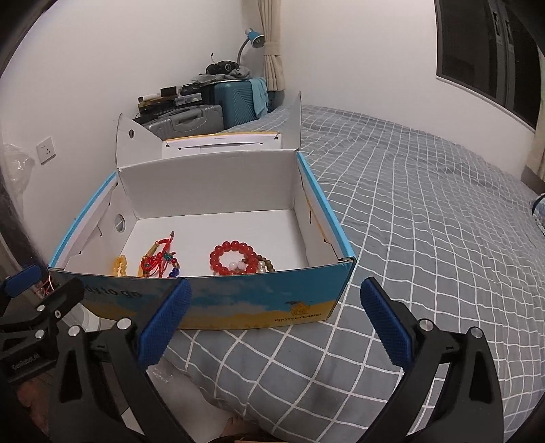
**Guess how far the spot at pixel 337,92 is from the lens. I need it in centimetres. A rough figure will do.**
That's 107 centimetres.

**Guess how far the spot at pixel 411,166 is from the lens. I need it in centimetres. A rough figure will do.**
That's 69 centimetres.

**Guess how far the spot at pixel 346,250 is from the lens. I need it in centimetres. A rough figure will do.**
That's 17 centimetres.

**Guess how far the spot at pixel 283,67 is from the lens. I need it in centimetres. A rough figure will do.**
That's 113 centimetres.

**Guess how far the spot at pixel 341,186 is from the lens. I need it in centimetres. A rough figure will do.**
That's 49 centimetres.

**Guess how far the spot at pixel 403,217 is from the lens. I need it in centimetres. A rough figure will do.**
That's 40 centimetres.

